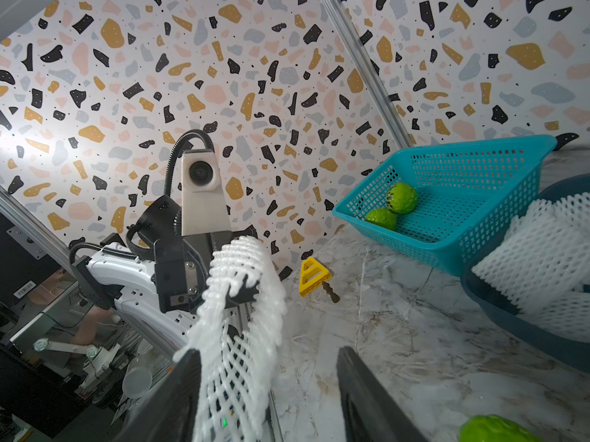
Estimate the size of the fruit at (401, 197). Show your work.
Real size ≈ 7.1 cm
Opposite edges: (401, 182), (401, 213)
Apparent size = 213 − 182 = 31 px
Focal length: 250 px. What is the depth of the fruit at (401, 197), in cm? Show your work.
Depth = focal length × real size / apparent size = 250 × 7.1 / 31 = 57.3 cm
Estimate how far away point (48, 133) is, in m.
0.667
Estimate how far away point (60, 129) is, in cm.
67.2
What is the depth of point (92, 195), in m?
0.711
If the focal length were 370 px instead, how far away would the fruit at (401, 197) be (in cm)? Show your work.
Depth = focal length × real size / apparent size = 370 × 7.1 / 31 = 84.7 cm
